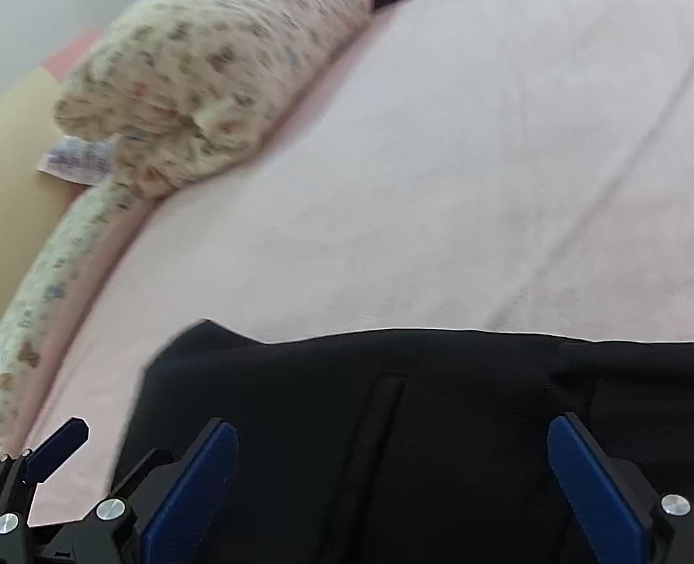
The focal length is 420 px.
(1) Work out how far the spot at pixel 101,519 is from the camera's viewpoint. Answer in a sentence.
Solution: Along the camera's viewing axis, the spot at pixel 101,519 is 6.5 cm out.
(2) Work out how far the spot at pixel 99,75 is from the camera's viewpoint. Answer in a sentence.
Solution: Along the camera's viewing axis, the spot at pixel 99,75 is 61.6 cm out.
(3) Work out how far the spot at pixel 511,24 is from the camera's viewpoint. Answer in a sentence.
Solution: Along the camera's viewing axis, the spot at pixel 511,24 is 48.4 cm out.
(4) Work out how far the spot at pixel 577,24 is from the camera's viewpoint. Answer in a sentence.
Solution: Along the camera's viewing axis, the spot at pixel 577,24 is 39.0 cm out.
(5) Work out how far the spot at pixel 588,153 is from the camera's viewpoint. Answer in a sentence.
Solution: Along the camera's viewing axis, the spot at pixel 588,153 is 24.8 cm out.
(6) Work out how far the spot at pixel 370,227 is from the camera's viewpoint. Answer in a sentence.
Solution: Along the camera's viewing axis, the spot at pixel 370,227 is 33.2 cm out.
